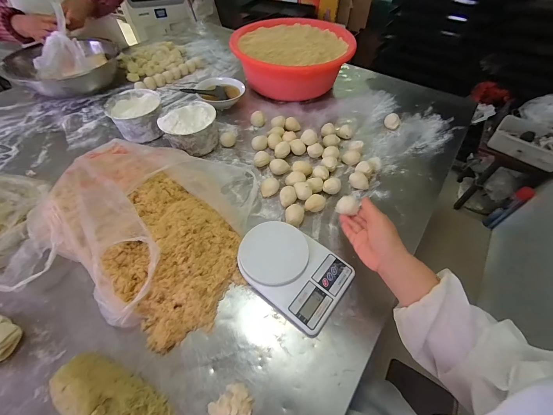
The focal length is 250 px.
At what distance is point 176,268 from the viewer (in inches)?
17.43

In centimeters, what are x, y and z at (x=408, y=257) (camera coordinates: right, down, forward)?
(19.8, 7.5, 36.8)

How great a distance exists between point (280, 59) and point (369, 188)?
0.529m

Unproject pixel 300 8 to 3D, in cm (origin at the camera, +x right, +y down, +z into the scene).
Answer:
(22.0, -182.6, 225.5)

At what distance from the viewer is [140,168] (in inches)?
20.87

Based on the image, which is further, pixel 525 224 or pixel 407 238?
pixel 525 224

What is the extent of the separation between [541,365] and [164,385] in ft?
1.633

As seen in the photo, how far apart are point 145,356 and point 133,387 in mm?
54

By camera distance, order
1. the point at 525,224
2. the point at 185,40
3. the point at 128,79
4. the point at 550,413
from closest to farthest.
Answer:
the point at 550,413 < the point at 128,79 < the point at 525,224 < the point at 185,40

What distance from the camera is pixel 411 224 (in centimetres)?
57.5

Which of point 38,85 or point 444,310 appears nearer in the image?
point 444,310

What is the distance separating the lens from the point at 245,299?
466 millimetres

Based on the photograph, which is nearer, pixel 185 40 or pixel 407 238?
pixel 407 238

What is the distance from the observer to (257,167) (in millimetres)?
679

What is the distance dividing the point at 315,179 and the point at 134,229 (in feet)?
1.353

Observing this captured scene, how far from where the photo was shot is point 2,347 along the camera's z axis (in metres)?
0.388

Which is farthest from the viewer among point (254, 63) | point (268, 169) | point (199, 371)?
point (254, 63)

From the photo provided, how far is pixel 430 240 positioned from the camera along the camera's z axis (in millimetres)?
1356

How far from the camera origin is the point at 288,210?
22.22 inches

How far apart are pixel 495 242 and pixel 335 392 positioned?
1.357 meters

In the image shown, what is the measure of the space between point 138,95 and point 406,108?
969mm

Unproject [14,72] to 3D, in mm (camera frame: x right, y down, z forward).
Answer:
(-913, -468, 855)

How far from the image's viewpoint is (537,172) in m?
1.200
